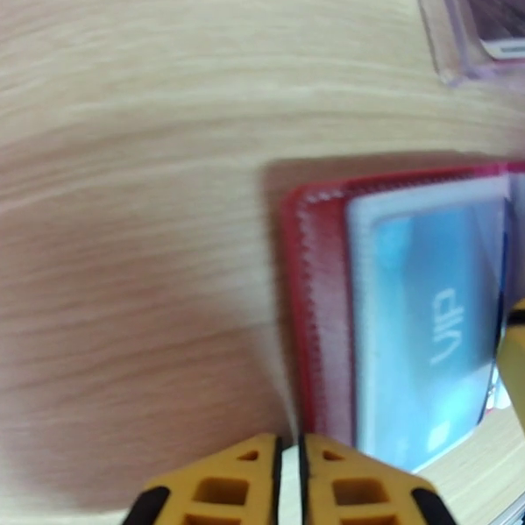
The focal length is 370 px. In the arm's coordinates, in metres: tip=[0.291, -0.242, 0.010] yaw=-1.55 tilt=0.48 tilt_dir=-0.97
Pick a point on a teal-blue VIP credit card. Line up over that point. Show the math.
Teal-blue VIP credit card: at (427, 244)
Where the gripper would land: (287, 437)
Offset right in the picture ~ 0.029 m
Offset up in the picture ~ 0.054 m
Picture right, in the arm's axes = (cos(yaw), sin(yaw)) = (cos(-1.55), sin(-1.55)) = (0.021, -1.000)
Picture up, in the arm's axes = (-sin(yaw), cos(yaw)) = (1.000, 0.021)
Move = offset right * picture right + offset up * picture up = 0.029 * (0.021, -1.000) + 0.054 * (1.000, 0.021) = (0.055, -0.028) m
New position = tip + move = (0.291, -0.242) + (0.055, -0.028) = (0.346, -0.270) m
Length of the move = sqrt(0.055**2 + (-0.028)**2) = 0.062 m
Lined up to begin with (within 0.02 m)? 0.062 >= 0.02, so no
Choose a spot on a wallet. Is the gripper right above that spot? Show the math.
Wallet: at (407, 263)
Where the gripper would land: (287, 437)
Offset right in the picture ~ 0.023 m
Offset up in the picture ~ 0.051 m
Picture right, in the arm's axes = (cos(yaw), sin(yaw)) = (cos(-1.55), sin(-1.55)) = (0.021, -1.000)
Picture up, in the arm's axes = (-sin(yaw), cos(yaw)) = (1.000, 0.021)
Move = offset right * picture right + offset up * picture up = 0.023 * (0.021, -1.000) + 0.051 * (1.000, 0.021) = (0.051, -0.022) m
New position = tip + move = (0.291, -0.242) + (0.051, -0.022) = (0.342, -0.264) m
Length of the move = sqrt(0.051**2 + (-0.022)**2) = 0.056 m
Lined up (within 0.02 m)? 0.056 >= 0.02, so no
